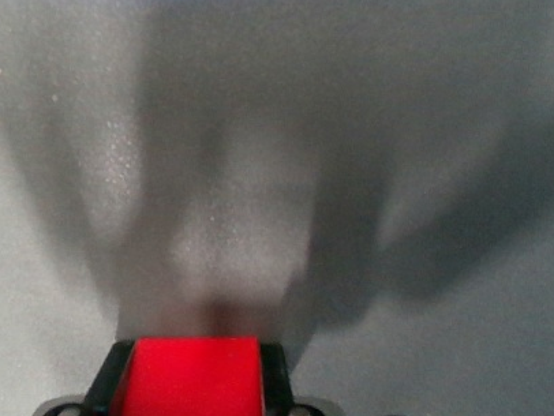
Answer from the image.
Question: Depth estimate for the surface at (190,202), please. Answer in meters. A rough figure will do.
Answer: 0.12 meters.

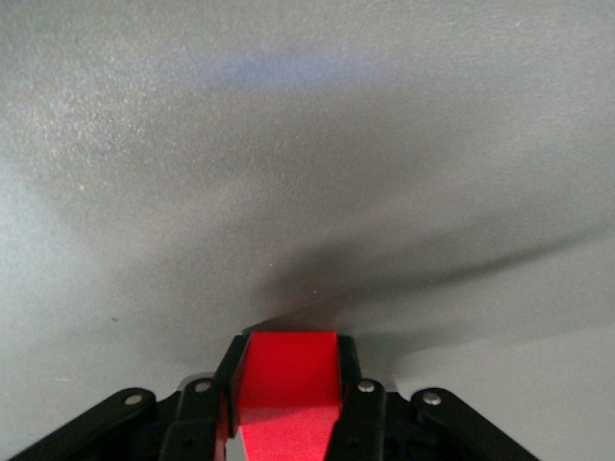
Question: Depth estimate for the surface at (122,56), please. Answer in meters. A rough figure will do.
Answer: 0.10 meters.

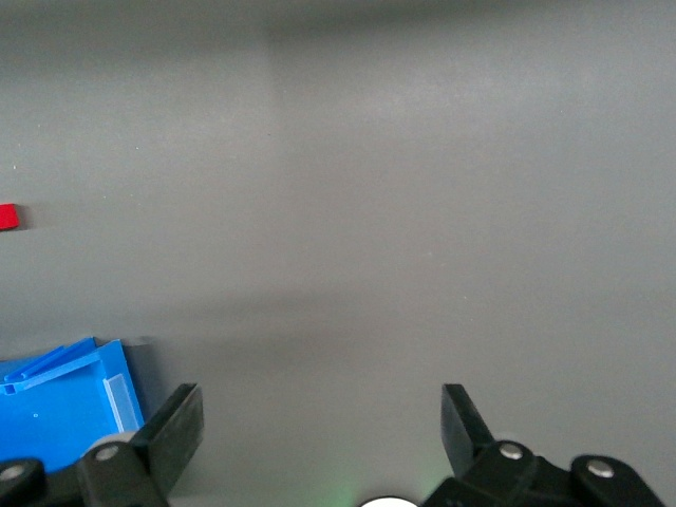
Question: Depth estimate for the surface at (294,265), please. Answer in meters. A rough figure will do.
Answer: 0.62 meters.

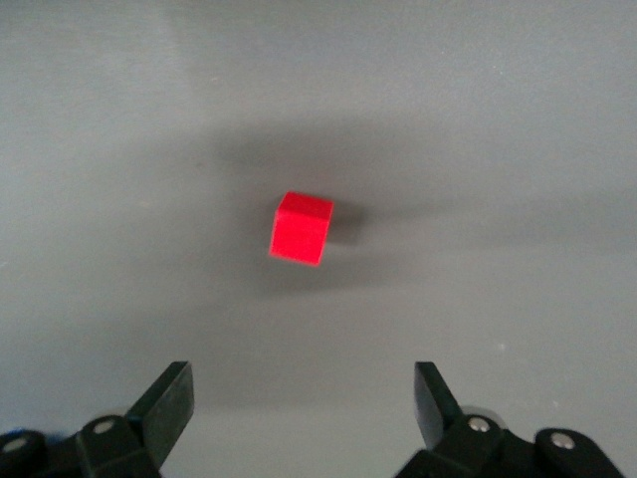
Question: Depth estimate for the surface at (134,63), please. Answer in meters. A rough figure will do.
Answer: 0.25 meters.

